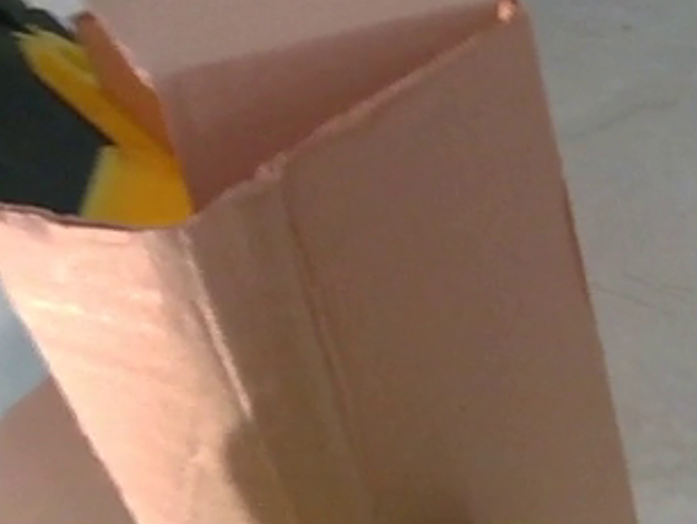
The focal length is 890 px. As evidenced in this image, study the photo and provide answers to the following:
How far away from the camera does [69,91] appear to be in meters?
0.21

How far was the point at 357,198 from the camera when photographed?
7.7 cm

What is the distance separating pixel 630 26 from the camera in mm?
297

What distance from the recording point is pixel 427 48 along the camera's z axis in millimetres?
87

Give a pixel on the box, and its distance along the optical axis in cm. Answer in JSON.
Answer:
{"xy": [364, 370], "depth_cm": 8.0}

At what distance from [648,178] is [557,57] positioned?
0.06 m

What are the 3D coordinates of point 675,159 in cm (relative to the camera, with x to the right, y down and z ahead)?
(10.1, -3.2, 28.3)

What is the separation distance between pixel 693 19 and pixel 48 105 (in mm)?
201

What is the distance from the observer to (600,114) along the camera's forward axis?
0.30m

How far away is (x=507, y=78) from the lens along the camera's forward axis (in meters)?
0.09

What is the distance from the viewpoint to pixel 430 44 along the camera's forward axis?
0.09 m

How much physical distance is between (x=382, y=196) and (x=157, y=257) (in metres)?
0.02

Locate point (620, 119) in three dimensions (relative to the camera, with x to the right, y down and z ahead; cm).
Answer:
(8.8, -4.7, 29.4)

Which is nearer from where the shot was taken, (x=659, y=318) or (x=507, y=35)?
(x=507, y=35)

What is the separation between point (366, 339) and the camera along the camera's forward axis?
0.08 m

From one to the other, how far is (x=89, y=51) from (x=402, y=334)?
16.3cm

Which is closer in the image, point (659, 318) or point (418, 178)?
point (418, 178)
